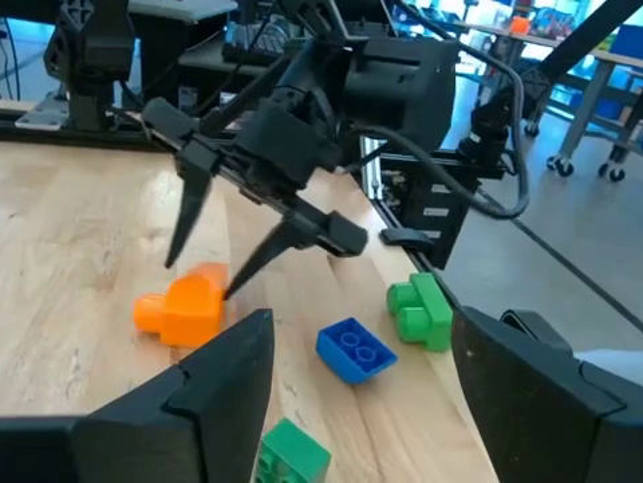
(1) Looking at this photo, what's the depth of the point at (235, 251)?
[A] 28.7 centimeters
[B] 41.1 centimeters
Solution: [B] 41.1 centimeters
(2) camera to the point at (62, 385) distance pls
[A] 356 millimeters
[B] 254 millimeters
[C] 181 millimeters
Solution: [B] 254 millimeters
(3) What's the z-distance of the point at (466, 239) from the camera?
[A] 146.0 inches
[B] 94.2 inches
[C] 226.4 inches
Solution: [B] 94.2 inches
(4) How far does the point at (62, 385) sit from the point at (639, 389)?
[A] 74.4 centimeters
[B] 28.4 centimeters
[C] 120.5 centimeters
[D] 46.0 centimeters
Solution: [B] 28.4 centimeters
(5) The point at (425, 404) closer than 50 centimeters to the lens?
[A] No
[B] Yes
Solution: [B] Yes
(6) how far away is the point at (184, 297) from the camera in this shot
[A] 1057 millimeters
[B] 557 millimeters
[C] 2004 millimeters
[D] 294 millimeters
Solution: [D] 294 millimeters
